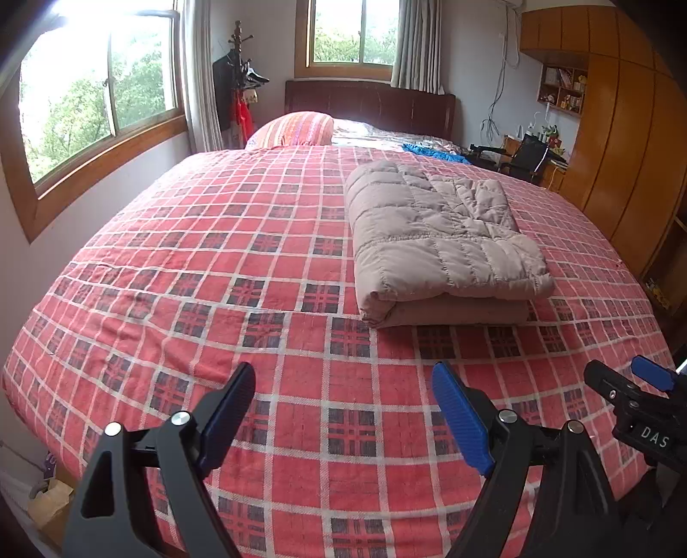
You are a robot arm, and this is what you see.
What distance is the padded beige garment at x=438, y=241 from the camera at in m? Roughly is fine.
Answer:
around 0.27 meters
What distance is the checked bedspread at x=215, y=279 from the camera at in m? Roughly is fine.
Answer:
around 0.33 meters
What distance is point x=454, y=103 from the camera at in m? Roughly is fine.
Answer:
around 2.04 meters
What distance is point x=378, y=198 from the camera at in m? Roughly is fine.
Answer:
around 0.33 meters
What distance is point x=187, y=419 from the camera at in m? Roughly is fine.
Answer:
around 0.07 meters
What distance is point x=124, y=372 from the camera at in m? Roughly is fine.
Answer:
around 0.22 meters
